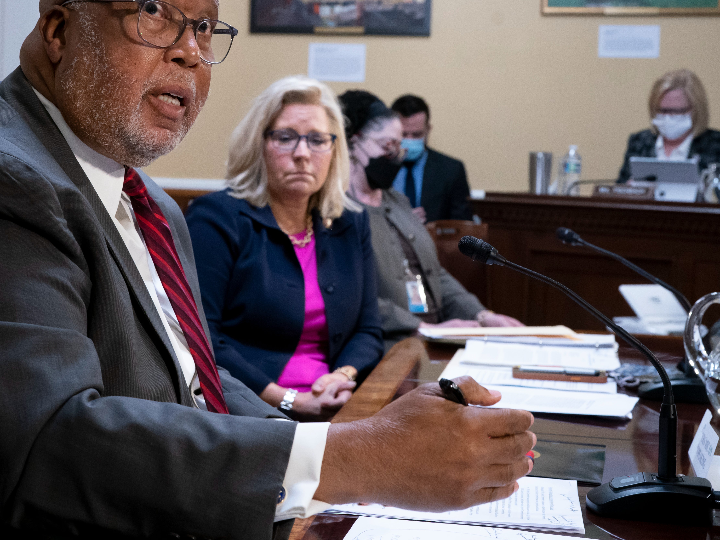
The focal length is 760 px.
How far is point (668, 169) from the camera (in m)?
3.68
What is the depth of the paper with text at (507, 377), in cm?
161.4
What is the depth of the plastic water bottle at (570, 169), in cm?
407.4
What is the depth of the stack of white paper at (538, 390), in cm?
147.5
